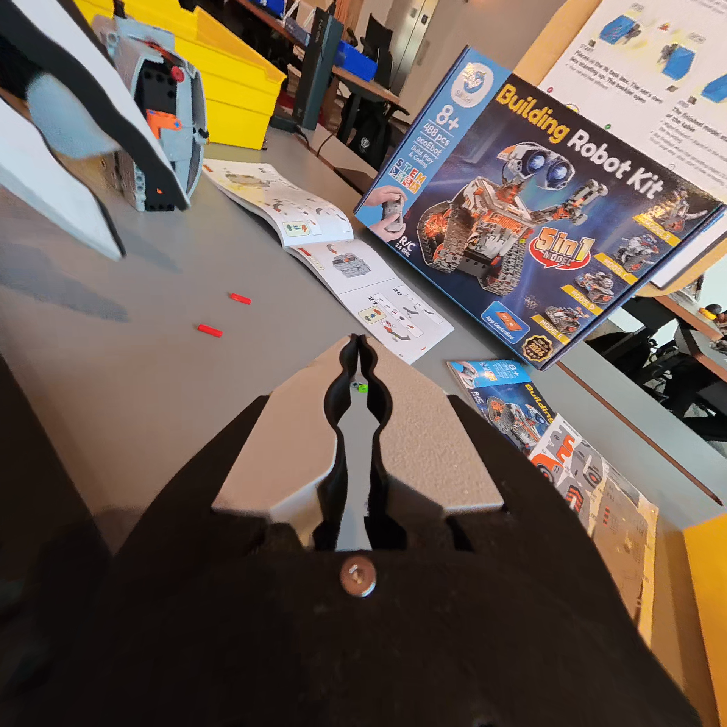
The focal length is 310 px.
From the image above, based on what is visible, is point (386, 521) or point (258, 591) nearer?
point (258, 591)

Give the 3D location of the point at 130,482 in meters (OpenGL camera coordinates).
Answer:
(-0.113, -0.057, -0.147)

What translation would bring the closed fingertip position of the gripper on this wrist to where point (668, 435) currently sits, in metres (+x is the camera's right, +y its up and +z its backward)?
(0.462, -0.122, -0.308)

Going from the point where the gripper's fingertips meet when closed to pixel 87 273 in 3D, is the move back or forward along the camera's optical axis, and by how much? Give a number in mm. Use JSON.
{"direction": "forward", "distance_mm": 57}

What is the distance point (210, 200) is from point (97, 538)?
1.089 ft

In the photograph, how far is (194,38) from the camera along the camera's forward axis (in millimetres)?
478

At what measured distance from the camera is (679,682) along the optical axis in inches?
8.10

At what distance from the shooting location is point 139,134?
16.3 cm

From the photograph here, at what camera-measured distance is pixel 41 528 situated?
0.364 feet

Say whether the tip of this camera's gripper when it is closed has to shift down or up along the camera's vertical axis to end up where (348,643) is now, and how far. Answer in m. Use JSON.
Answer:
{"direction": "down", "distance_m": 0.053}

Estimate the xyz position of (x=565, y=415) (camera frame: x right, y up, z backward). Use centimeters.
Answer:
(24.2, -6.3, -36.5)

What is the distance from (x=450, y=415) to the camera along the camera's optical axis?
0.288 feet

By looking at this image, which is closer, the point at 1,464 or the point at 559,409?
the point at 1,464

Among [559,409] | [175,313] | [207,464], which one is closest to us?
[207,464]

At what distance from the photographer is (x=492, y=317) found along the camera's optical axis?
1.216 ft

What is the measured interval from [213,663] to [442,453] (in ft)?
0.185

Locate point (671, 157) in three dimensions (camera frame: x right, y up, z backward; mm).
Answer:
(356, 238, -353)

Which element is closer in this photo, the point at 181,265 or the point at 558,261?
the point at 181,265

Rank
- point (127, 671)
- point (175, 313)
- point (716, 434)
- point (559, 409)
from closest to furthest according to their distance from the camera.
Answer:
1. point (127, 671)
2. point (175, 313)
3. point (559, 409)
4. point (716, 434)

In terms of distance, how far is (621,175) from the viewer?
31.3cm

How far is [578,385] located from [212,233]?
503mm

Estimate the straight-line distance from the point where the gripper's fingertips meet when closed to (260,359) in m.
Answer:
0.106

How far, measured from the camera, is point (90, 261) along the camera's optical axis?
8.54 inches

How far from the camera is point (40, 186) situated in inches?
4.81

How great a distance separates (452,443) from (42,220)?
319mm

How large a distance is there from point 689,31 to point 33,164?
1.961ft

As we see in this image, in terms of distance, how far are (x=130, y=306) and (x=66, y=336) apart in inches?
1.63
